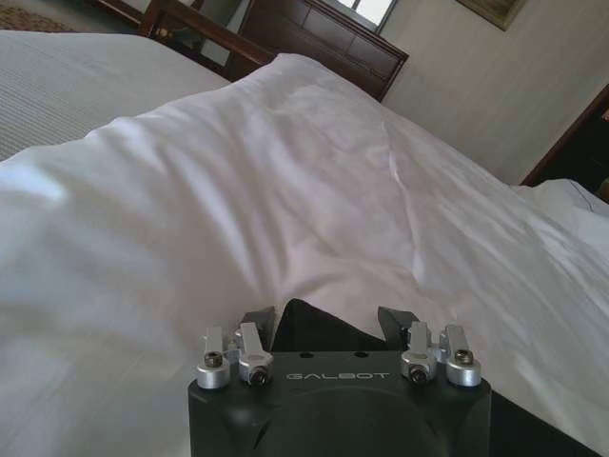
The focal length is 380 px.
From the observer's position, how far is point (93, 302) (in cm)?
14.9

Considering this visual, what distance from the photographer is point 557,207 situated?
1244 millimetres

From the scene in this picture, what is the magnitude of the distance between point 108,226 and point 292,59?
1.18 metres

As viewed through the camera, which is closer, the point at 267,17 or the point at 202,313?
the point at 202,313

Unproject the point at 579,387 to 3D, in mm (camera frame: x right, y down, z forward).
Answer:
(246, 139, 335)

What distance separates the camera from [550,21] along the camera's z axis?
2.87 meters

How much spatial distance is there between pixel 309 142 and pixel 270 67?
0.61 meters

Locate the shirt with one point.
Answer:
(320, 328)

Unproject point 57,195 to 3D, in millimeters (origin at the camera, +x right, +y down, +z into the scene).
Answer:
(-124, -19, 185)

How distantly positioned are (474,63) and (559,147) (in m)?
1.03

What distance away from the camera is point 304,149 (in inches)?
17.42

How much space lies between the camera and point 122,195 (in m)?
0.21

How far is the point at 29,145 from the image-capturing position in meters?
0.49

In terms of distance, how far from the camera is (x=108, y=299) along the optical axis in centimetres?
15.3

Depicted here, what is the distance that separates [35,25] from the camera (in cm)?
207.0

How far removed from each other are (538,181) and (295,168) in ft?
11.74

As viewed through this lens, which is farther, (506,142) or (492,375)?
(506,142)

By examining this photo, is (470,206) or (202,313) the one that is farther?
(470,206)
